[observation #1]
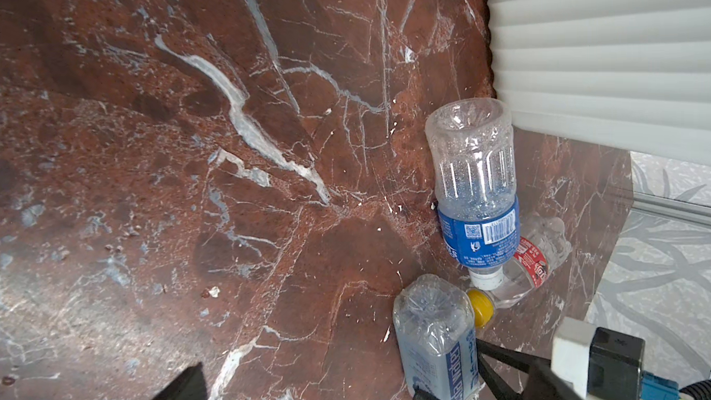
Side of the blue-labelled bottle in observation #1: right.
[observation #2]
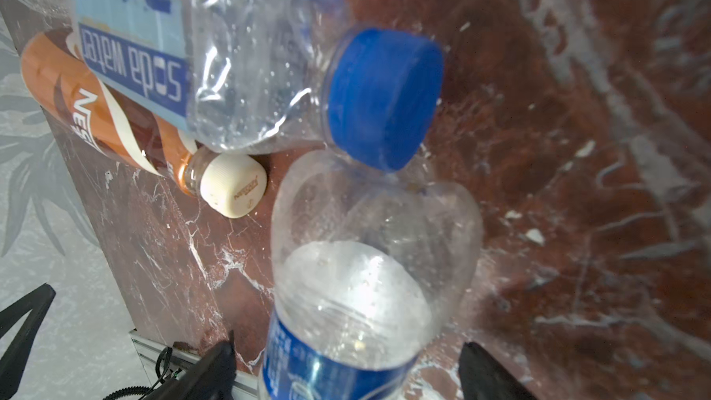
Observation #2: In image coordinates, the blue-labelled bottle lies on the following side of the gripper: left.
